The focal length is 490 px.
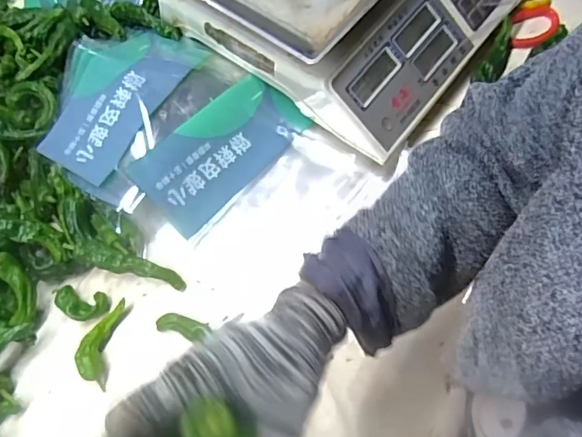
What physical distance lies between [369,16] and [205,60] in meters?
0.213

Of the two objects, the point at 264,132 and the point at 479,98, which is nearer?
the point at 479,98

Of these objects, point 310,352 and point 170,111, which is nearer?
point 310,352

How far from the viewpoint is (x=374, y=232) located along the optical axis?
0.312 m

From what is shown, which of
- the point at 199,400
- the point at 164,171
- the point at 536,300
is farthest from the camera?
the point at 164,171

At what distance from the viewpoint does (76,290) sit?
54.1cm

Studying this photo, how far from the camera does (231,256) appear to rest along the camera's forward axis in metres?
0.557

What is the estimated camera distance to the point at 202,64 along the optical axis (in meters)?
0.610

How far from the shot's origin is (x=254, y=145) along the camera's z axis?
1.934ft

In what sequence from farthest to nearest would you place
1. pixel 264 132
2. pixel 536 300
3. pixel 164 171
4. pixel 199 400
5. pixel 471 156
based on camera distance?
pixel 264 132 > pixel 164 171 > pixel 471 156 > pixel 199 400 > pixel 536 300

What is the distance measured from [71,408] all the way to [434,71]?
0.539 meters

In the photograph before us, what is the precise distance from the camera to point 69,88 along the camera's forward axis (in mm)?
568

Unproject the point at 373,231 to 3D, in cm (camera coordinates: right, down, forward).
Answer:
(5.3, 0.8, 31.3)

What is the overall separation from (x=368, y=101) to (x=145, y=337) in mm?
351

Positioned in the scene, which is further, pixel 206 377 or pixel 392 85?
pixel 392 85

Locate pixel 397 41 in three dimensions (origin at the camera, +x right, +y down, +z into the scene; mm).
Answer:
(121, -200, 557)

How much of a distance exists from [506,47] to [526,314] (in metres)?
0.505

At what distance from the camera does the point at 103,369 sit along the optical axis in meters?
0.496

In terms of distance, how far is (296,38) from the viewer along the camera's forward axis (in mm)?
515

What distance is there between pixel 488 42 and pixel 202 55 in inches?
14.08

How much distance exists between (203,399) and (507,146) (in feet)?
0.791

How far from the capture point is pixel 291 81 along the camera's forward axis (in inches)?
21.74

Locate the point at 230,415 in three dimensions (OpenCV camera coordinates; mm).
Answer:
(-30, 97, 242)
